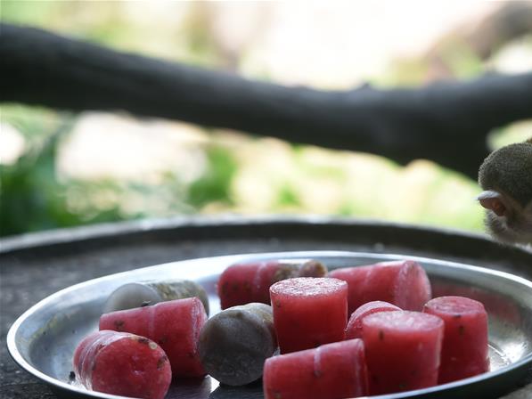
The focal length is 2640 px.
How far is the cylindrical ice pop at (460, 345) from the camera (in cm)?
174.5
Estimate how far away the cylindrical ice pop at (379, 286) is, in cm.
185.2
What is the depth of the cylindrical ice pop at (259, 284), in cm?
188.4
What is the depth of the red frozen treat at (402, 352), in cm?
170.7
